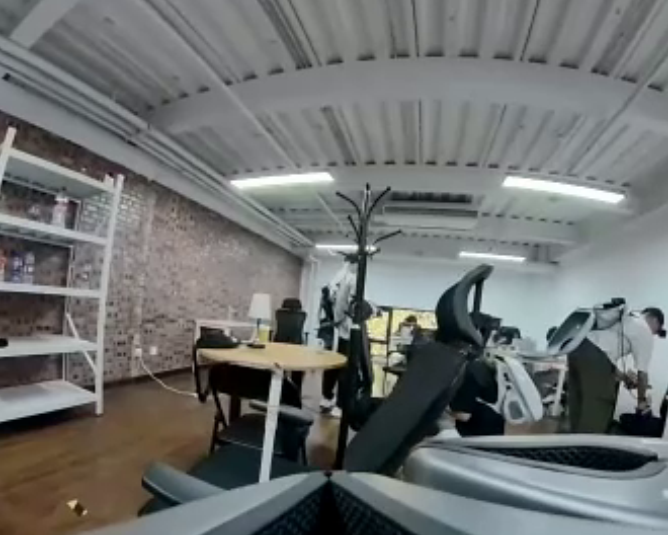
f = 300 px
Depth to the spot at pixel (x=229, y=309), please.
The spot at pixel (x=229, y=309) lies at roughly 177 in from the camera.
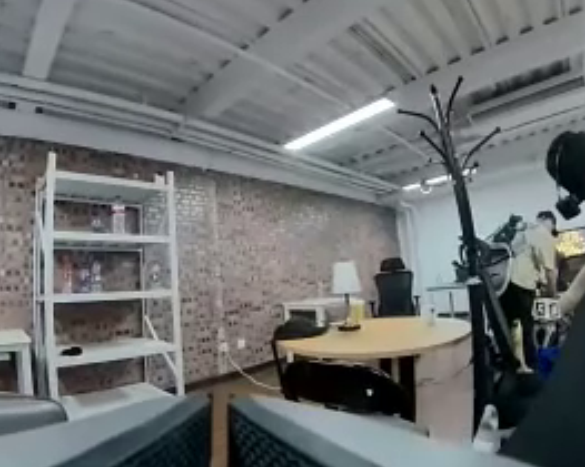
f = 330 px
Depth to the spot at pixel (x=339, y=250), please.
The spot at pixel (x=339, y=250) lies at roughly 198 in from the camera.
